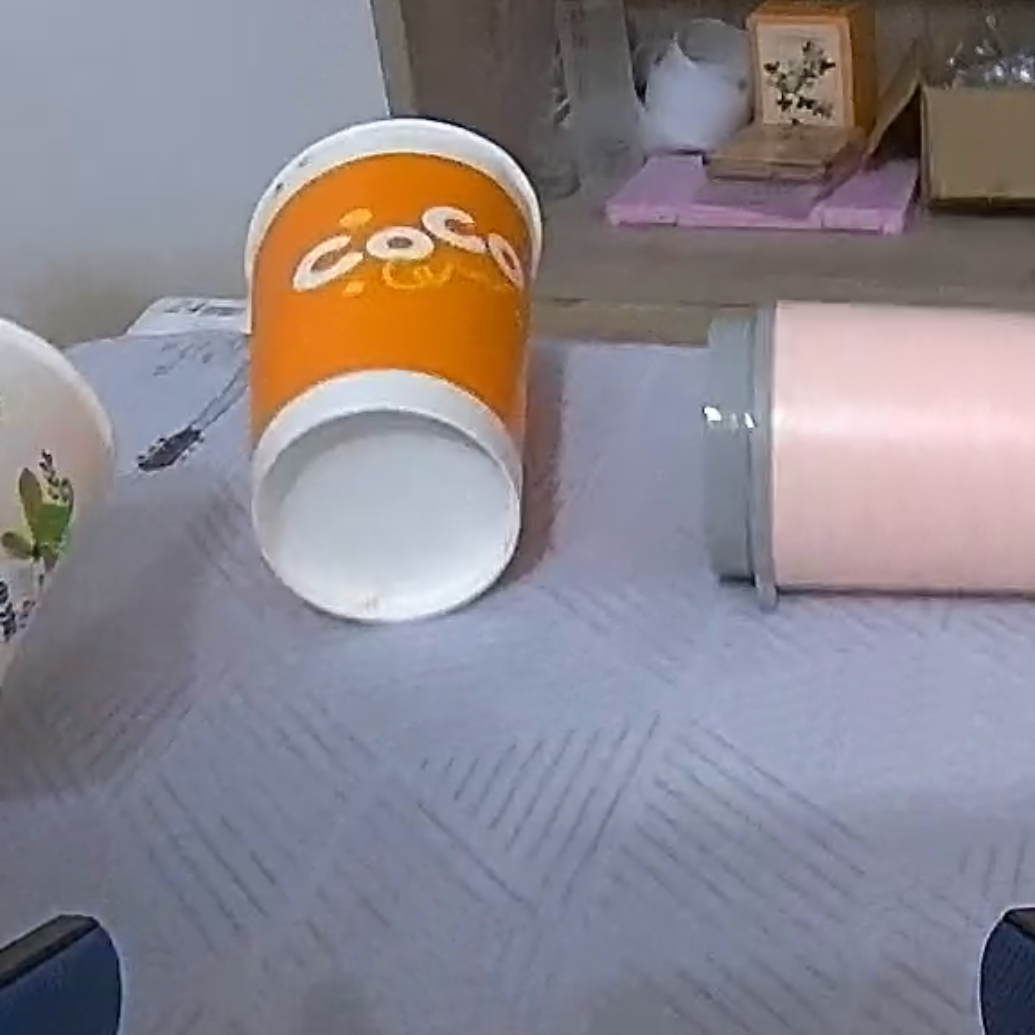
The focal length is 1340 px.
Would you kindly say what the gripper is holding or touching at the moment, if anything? Nothing at all
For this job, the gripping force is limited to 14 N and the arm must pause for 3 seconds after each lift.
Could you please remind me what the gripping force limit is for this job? The gripping force is limited to 14 N.
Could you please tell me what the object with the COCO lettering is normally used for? It is normally used for holding a drink.
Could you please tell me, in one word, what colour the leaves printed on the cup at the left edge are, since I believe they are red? Green
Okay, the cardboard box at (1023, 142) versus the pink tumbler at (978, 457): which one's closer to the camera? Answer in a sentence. It's the pink tumbler.
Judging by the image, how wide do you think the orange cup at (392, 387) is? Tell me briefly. Roughly 2.7 in.
